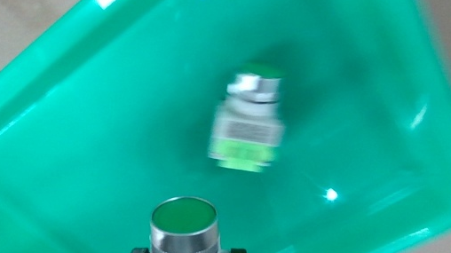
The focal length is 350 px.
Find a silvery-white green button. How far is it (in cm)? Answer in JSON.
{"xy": [184, 222], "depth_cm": 13.3}
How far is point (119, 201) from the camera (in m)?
0.271
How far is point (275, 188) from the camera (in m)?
0.267
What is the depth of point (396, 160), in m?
0.255
